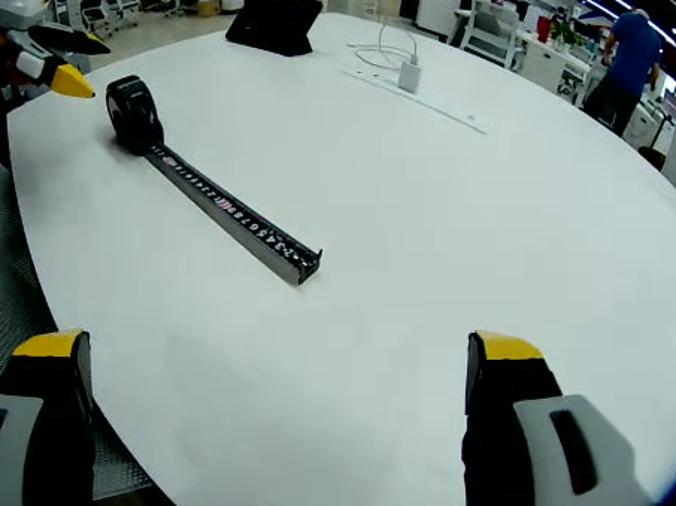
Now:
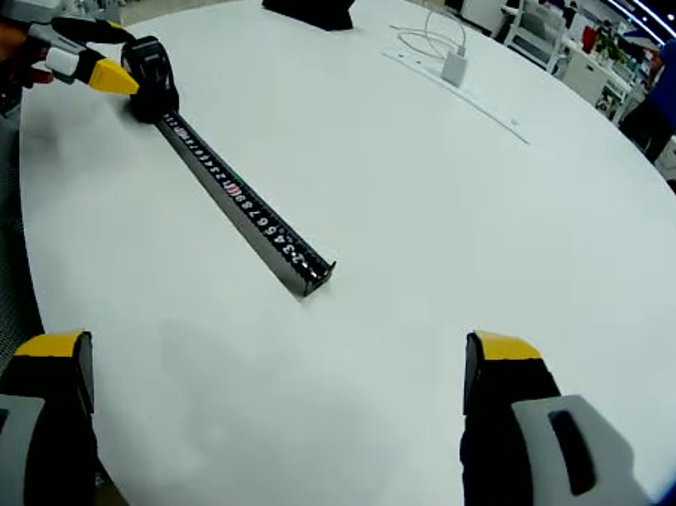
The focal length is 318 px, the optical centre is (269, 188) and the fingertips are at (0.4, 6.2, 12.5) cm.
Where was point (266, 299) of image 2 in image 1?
[265, 290]
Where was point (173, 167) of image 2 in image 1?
[166, 191]
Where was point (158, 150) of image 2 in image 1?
[150, 177]
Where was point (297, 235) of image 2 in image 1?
[286, 233]
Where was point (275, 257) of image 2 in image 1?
[269, 254]
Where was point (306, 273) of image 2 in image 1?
[298, 263]
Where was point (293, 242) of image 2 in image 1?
[283, 240]
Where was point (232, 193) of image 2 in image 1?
[223, 207]
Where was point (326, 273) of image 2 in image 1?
[315, 262]
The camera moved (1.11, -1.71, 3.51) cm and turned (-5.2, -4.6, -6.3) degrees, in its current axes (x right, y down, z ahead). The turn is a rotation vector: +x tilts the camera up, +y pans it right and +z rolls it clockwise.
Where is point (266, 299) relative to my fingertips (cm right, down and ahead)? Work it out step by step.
Match in image 1: (265, 290)
Lens distortion: small
Without the rotation = (265, 290) rotated by (5.2, 4.6, 6.3) degrees = (281, 259)
Parallax in y = 259 − 299 = -40 px
Pixels from centre = 259 − 188 = 71 px
Depth = (focal length × move down − pixels from centre × move ahead) / parallax = (318 × (-1.71) − 71 × 3.51) / (-40) = (-543.78 − 249.21) / (-40) = -792.99 / (-40) = 19.8 cm
Right of the camera ≈ -0.2 cm
Down from the camera ≈ 7.2 cm
Offset = (right, down, depth) − fingertips = (-0.2, 7.2, 19.8) − (0.4, 6.2, 12.5) = (-0.6, 1.0, 7.3) cm
Is that point where the fingertips would close? no
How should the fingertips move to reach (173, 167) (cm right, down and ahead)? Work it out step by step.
Match in image 1: (166, 191)
Lens distortion: small
Without the rotation = (166, 191) rotated by (5.2, 4.6, 6.3) degrees = (195, 153)
Parallax in x = 195 − 173 = 22 px
Pixels from centre = 195 − 269 = -74 px
Depth = (focal length × move right − pixels from centre × move ahead) / parallax = (318 × 1.11 − (-74) × 3.51) / 22 = (352.98 − (-259.74)) / 22 = 612.72 / 22 = 27.9 cm
Right of the camera ≈ -8.7 cm
Down from the camera ≈ -1.9 cm
Offset = (right, down, depth) − fingertips = (-8.7, -1.9, 27.9) − (0.4, 6.2, 12.5) = (-9.1, -8.1, 15.4) cm
Is that point where the fingertips would close? no
